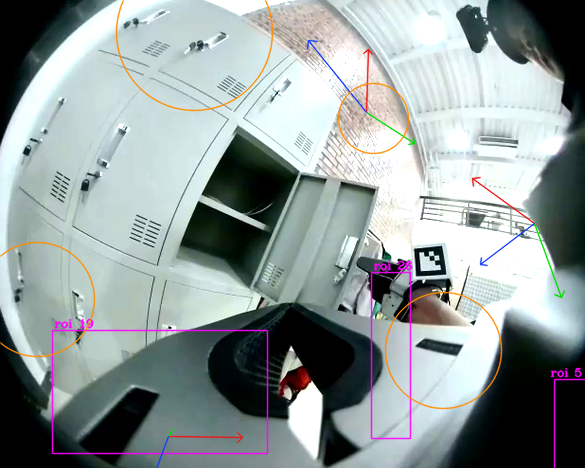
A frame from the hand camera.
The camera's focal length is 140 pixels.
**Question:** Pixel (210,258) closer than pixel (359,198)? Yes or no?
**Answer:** No

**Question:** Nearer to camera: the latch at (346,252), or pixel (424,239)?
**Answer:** The latch at (346,252)

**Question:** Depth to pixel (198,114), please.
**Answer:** 252mm

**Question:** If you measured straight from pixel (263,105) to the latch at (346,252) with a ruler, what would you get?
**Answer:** 485mm

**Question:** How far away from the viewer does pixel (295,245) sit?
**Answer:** 404mm

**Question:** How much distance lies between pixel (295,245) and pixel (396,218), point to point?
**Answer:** 2911mm

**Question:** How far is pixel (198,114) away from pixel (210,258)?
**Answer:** 509mm

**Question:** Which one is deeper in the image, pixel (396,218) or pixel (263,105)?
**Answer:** Pixel (396,218)

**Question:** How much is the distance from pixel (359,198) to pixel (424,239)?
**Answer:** 5845mm

